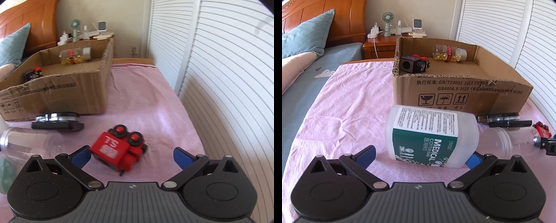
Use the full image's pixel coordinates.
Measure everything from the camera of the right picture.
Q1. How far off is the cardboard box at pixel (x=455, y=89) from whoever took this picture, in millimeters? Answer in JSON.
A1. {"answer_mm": 159}

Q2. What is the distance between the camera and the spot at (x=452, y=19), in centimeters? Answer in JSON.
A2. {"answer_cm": 102.1}

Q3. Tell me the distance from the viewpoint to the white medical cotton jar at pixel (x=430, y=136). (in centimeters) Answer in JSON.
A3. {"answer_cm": 10.1}

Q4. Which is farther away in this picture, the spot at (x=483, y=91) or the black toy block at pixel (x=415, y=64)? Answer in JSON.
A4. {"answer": "black toy block at pixel (x=415, y=64)"}

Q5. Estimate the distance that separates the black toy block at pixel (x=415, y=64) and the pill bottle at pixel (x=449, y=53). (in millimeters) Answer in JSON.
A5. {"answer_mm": 135}

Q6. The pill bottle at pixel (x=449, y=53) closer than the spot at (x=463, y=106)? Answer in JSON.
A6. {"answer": false}

